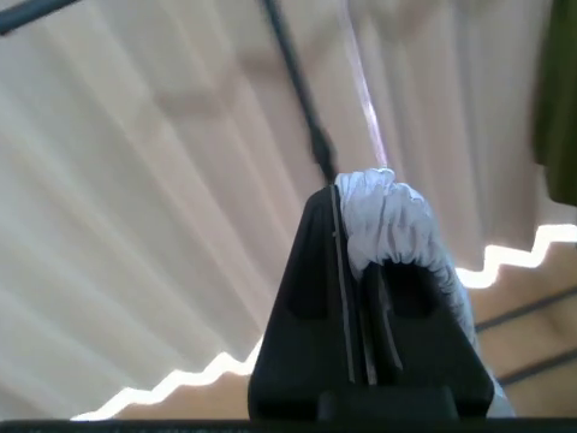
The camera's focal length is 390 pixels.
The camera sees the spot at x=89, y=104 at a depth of 78 centimeters.
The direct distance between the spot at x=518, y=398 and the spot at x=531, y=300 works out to 31 centimeters.
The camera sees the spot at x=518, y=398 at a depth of 97 centimeters.
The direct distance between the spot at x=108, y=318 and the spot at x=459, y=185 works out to 104 centimeters.
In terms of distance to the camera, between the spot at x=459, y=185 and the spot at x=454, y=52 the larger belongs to the spot at x=459, y=185.
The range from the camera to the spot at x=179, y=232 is 100 centimeters.
